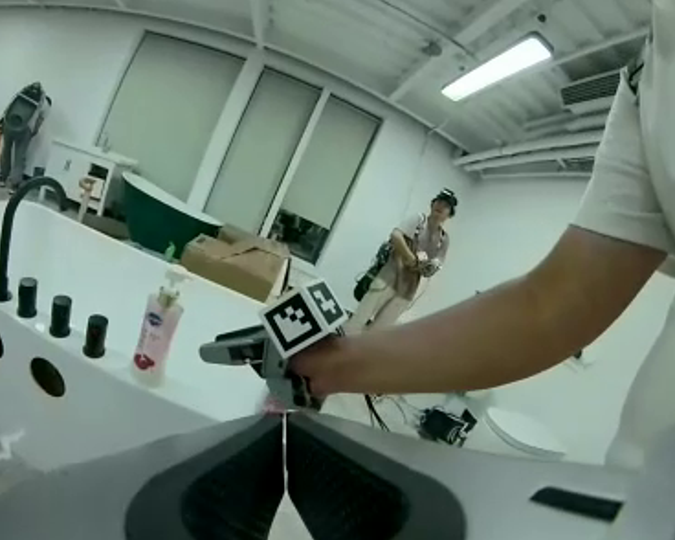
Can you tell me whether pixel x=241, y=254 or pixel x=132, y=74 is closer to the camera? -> Depth-wise, of pixel x=241, y=254 and pixel x=132, y=74, the nearer is pixel x=241, y=254.
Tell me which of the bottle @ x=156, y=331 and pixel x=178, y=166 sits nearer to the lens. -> Of pixel x=178, y=166 and the bottle @ x=156, y=331, the one nearer the lens is the bottle @ x=156, y=331.
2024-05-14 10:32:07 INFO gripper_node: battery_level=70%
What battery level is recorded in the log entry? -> 70%
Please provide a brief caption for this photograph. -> Gripper operators in a bathtub-filled room
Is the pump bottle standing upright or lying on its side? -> Standing upright
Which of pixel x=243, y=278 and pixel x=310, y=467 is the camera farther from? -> Checking pixel x=243, y=278 against pixel x=310, y=467, the farther from the camera turns out to be pixel x=243, y=278.
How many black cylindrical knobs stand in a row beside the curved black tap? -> Three
